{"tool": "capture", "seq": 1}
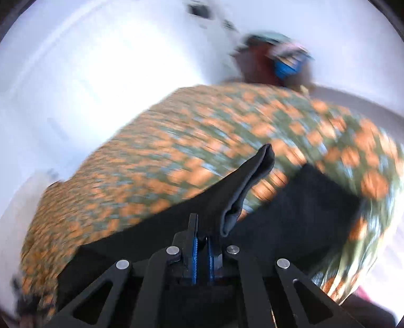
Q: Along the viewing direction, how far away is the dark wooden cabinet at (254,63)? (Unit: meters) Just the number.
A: 1.40
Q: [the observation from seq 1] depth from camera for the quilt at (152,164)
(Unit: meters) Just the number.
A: 0.55
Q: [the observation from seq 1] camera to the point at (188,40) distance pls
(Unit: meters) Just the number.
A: 2.21
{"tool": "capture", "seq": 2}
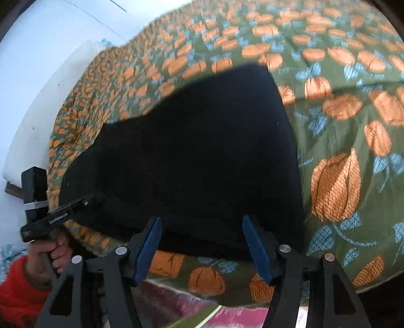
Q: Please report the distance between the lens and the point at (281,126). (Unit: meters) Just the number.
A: 0.11
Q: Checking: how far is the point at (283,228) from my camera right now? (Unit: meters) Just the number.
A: 0.10
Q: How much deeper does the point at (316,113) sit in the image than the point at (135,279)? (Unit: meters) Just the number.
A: 0.05
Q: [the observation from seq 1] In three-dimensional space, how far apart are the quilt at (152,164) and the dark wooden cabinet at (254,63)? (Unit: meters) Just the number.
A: 1.53
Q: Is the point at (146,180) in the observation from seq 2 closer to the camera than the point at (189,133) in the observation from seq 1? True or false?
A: true
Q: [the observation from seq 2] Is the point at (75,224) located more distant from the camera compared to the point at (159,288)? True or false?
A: false
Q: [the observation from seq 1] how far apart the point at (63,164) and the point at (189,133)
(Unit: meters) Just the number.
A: 2.54
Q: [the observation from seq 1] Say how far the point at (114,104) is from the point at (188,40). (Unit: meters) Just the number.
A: 1.67
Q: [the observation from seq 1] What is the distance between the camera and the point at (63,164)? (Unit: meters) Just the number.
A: 1.89
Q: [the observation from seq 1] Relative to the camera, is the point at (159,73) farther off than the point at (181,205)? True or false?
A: true
